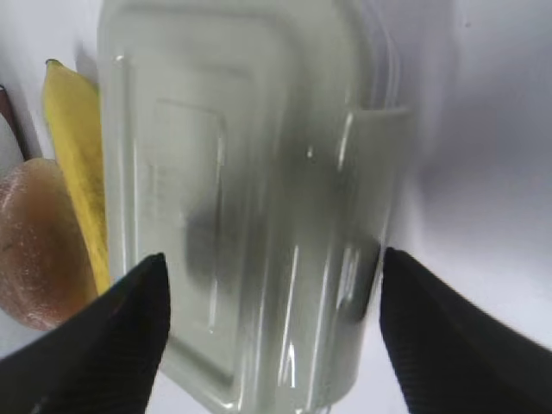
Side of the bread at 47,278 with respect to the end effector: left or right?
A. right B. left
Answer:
B
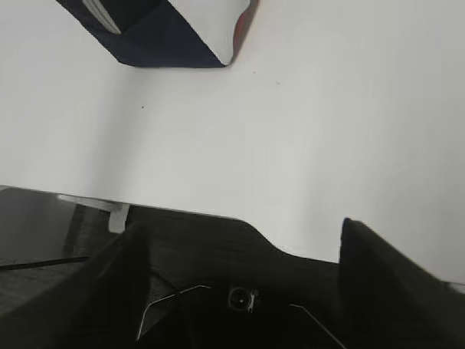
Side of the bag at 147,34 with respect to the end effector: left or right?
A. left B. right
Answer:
A
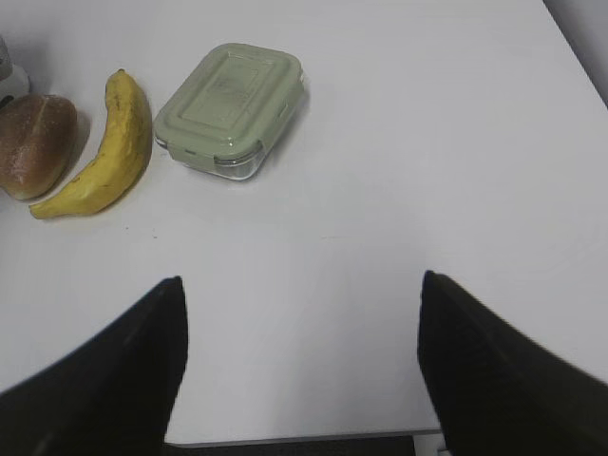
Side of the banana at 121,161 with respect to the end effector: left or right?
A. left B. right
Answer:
A
